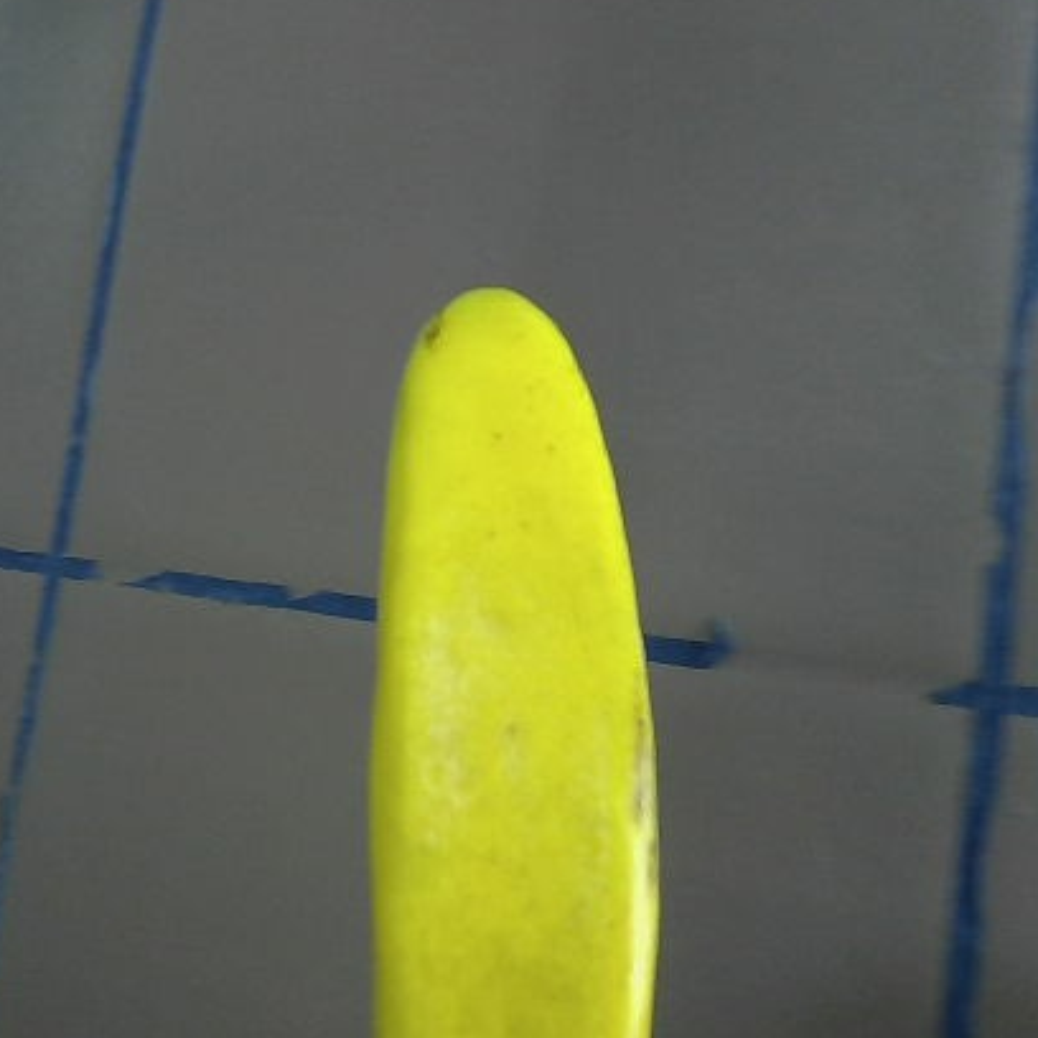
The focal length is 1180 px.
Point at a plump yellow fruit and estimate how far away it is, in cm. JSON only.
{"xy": [517, 866], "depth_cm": 11.2}
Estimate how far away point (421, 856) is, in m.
0.12
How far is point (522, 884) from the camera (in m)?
0.11
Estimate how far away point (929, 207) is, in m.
0.43
